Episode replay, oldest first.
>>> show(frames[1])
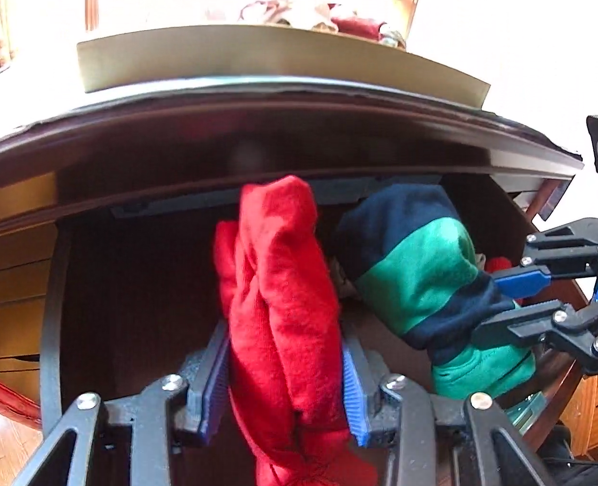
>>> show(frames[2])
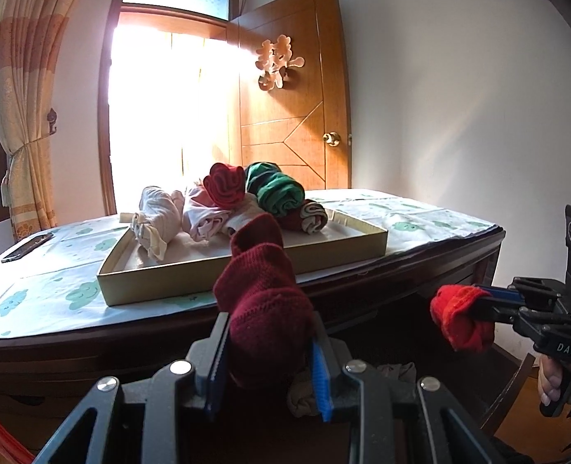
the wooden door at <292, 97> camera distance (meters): 1.132
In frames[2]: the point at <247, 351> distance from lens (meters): 0.091
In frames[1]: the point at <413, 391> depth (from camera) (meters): 0.074
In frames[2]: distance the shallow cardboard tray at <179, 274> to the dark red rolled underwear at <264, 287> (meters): 0.115
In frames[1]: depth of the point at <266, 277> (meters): 0.100
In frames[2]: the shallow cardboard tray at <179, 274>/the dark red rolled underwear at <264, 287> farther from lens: shallow cardboard tray
